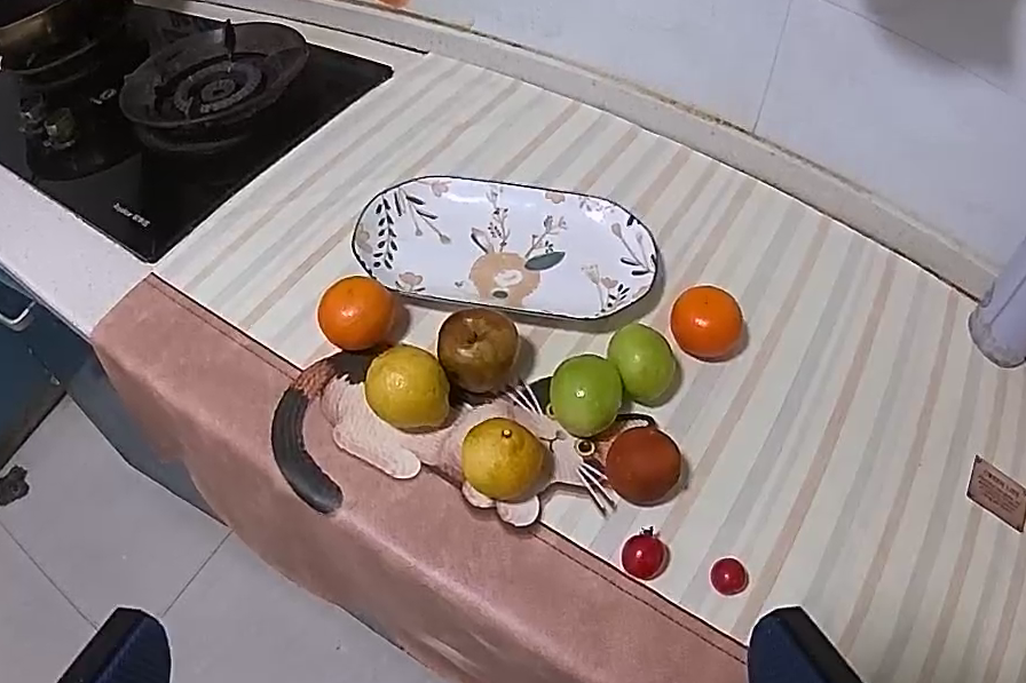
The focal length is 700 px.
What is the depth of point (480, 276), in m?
0.63
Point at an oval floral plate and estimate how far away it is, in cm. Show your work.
Pixel: (544, 251)
Edges: (356, 224), (656, 267)
Size in pixels = sqrt((656 - 356)^2 + (267 - 224)^2) = 303 px
Physical size: about 28.2 cm
Distance from the camera = focal length * physical size / size in pixels = 700 * 28.2 / 303 = 65.1 cm
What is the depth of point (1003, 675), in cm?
41.8
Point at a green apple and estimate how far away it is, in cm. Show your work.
Pixel: (589, 390)
Edges: (586, 354), (586, 436)
Size in pixels = 436 - 354 = 82 px
Physical size: about 6.3 cm
Distance from the camera = focal length * physical size / size in pixels = 700 * 6.3 / 82 = 53.8 cm
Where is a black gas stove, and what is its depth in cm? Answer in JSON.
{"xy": [238, 96], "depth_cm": 77.8}
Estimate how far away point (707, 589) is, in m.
0.48
